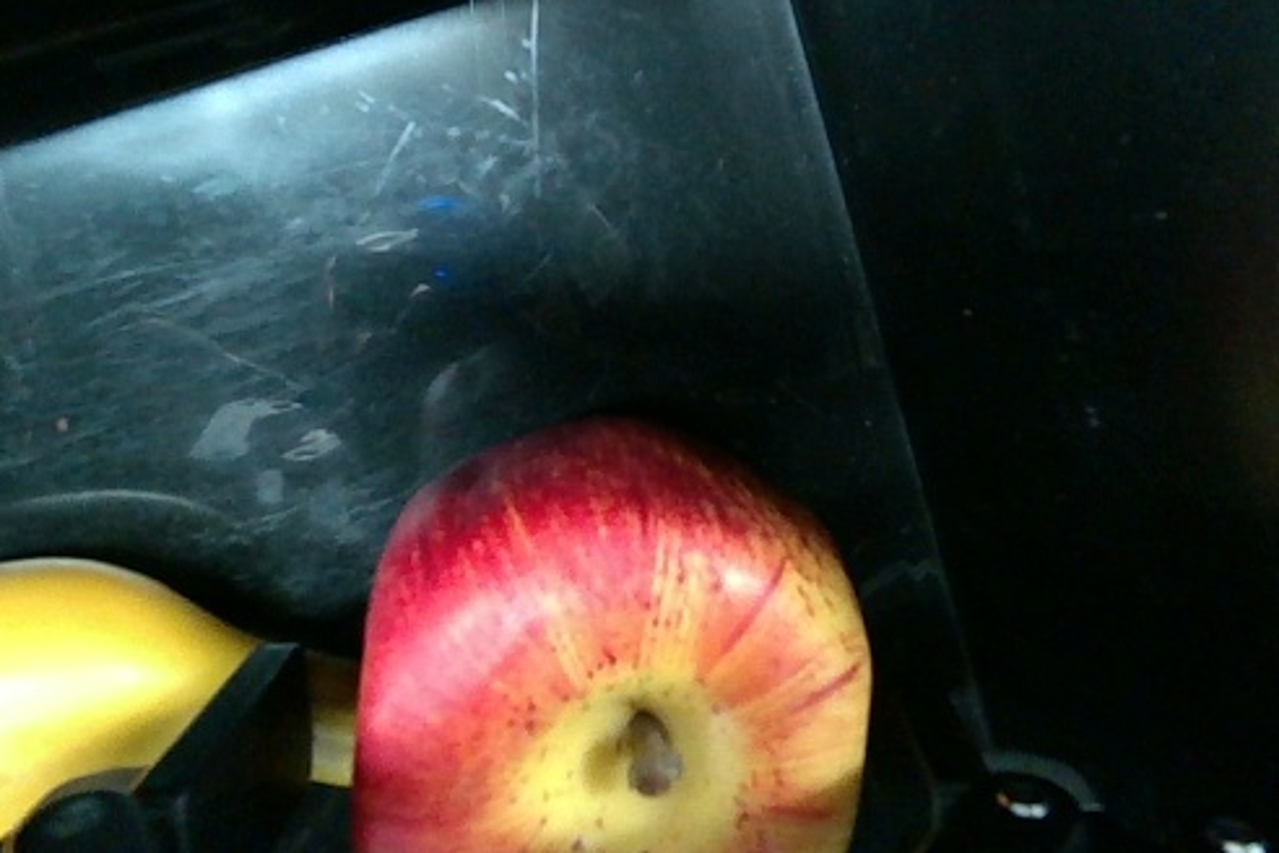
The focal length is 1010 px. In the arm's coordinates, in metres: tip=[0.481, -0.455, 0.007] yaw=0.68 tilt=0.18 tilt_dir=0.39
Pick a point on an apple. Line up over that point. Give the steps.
Apple: pixel (617, 687)
Spot straight below the gripper: (592, 670)
Gap right in the image: about -0.001 m
Gap up in the image: about 0.024 m
Image right, in the arm's axes = (cos(yaw), sin(yaw)) = (cos(0.68), sin(0.68)) = (0.778, 0.629)
Image up, in the arm's axes = (-sin(yaw), cos(yaw)) = (-0.629, 0.778)
Move = gap right * image right + gap up * image up = -0.001 * (0.778, 0.629) + 0.024 * (-0.629, 0.778) = (-0.016, 0.018) m
New position = tip + move = (0.481, -0.455) + (-0.016, 0.018) = (0.465, -0.437) m
Distance to move = sqrt((-0.016)^2 + 0.018^2) = 0.024 m
Lined up before moving (within 0.02 m)? 0.024 >= 0.02, so no
